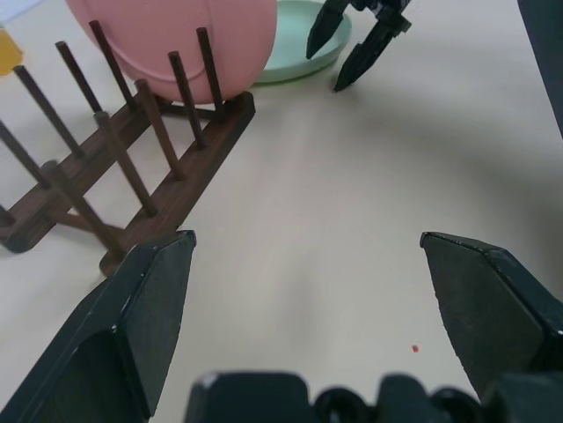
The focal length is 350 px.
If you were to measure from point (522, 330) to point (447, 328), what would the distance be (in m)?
0.027

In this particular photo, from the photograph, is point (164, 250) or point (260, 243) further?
point (260, 243)

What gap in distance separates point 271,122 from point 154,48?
0.381 feet

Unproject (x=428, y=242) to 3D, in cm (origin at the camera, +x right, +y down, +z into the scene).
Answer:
(4.4, 0.9, 10.3)

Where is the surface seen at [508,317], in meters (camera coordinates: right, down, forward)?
(0.045, 0.021, 0.067)

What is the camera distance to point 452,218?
0.237m

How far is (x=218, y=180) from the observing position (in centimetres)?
28.5

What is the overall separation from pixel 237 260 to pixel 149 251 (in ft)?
0.511

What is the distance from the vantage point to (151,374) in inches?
2.71

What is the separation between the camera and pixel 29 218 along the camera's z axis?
0.800 feet

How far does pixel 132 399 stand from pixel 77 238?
229 mm

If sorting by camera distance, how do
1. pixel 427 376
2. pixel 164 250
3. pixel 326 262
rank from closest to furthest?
pixel 164 250, pixel 427 376, pixel 326 262

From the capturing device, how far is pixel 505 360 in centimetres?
6.8

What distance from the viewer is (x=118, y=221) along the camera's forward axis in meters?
0.268

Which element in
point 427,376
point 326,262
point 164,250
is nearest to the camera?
point 164,250

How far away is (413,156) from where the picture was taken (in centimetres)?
28.0

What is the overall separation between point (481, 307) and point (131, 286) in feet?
0.242

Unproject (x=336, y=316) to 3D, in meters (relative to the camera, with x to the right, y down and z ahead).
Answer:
(0.032, 0.060, 0.200)

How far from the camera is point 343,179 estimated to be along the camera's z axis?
0.892 feet

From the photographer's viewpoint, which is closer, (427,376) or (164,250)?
(164,250)

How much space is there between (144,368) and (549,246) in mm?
246

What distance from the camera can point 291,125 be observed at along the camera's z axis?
32.2 centimetres

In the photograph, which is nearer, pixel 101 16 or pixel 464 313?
pixel 464 313
